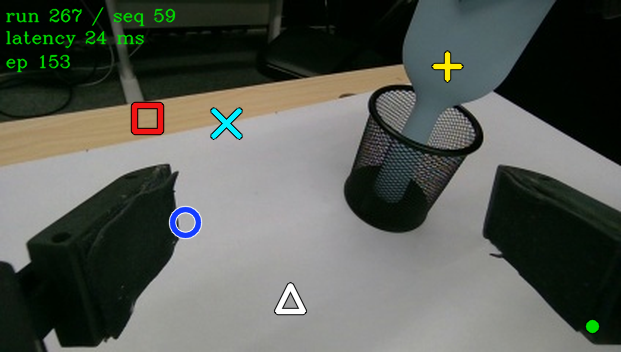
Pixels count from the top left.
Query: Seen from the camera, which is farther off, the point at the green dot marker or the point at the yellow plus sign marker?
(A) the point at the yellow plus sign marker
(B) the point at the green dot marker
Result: (A) the point at the yellow plus sign marker
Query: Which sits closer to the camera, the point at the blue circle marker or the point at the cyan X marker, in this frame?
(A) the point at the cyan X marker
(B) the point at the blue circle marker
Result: (B) the point at the blue circle marker
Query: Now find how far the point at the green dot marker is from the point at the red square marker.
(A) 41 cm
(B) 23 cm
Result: (A) 41 cm
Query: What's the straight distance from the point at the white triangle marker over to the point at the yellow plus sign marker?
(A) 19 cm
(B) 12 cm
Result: (A) 19 cm
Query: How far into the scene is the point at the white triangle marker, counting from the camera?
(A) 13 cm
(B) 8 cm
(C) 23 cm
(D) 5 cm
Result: (C) 23 cm
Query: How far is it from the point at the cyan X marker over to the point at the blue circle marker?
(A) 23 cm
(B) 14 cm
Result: (B) 14 cm
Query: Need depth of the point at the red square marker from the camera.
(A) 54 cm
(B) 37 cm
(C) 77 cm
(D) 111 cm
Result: (B) 37 cm
